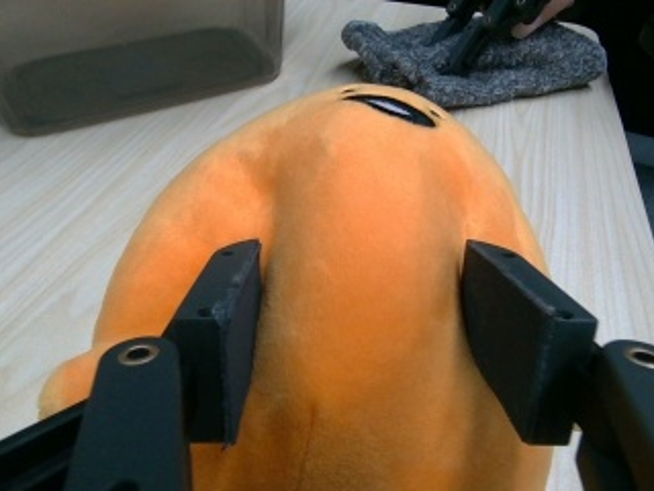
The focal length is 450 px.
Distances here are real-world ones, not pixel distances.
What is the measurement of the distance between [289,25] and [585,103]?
0.263m

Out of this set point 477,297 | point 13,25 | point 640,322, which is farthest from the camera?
point 13,25

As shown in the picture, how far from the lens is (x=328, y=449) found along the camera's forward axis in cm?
8.4

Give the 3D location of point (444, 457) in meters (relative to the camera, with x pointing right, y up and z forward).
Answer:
(0.023, -0.041, 0.086)

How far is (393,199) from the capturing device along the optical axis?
3.68 inches

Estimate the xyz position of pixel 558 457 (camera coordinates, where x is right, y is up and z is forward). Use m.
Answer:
(0.079, -0.072, 0.151)

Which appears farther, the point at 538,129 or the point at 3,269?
the point at 538,129

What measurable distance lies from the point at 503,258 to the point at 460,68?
0.874 ft

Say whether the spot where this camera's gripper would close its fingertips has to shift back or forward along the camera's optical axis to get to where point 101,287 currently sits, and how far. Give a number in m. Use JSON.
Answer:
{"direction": "forward", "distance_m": 0.088}

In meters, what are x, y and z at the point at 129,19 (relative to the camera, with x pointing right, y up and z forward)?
(-0.116, 0.134, 0.259)

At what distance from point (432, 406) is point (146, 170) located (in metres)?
0.229

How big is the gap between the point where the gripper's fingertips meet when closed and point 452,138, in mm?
45

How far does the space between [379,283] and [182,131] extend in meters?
0.241

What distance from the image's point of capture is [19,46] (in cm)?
24.5

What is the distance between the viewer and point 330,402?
0.085 meters

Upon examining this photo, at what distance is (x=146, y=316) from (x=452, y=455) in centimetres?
7.0

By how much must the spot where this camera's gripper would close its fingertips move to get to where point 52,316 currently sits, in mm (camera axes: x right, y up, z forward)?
(-128, -23, 77)

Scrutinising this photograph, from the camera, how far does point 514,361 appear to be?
0.078 metres

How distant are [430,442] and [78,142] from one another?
0.933ft

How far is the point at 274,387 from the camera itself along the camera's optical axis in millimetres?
88

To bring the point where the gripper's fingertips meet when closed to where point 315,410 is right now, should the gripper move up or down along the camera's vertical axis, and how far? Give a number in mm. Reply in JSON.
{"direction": "down", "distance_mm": 24}

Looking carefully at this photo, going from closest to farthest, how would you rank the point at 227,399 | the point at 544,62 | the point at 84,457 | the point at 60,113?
the point at 84,457
the point at 227,399
the point at 60,113
the point at 544,62

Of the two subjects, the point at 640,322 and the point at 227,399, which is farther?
the point at 640,322

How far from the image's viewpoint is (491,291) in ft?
0.285

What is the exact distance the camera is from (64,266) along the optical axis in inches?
8.25

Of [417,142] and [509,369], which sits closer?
[509,369]

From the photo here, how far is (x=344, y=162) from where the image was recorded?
0.313 ft
